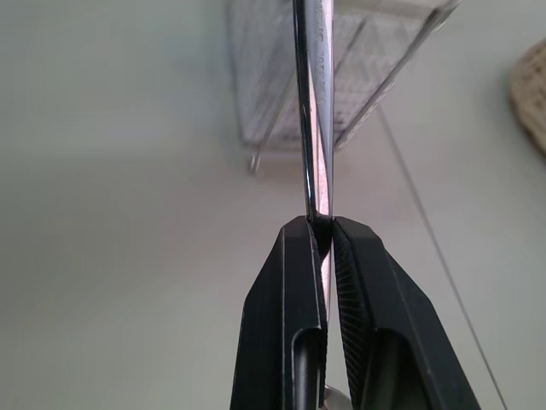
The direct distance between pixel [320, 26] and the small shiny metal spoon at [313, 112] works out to 0.02 metres.
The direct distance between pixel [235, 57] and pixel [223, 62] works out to 0.01 metres.
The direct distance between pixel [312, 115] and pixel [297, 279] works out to 0.05 metres.
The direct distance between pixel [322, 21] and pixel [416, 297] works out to 0.07 metres.
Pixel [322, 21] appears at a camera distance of 0.09 metres.
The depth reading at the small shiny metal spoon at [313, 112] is 0.09 metres.
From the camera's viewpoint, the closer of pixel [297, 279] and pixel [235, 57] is pixel [297, 279].
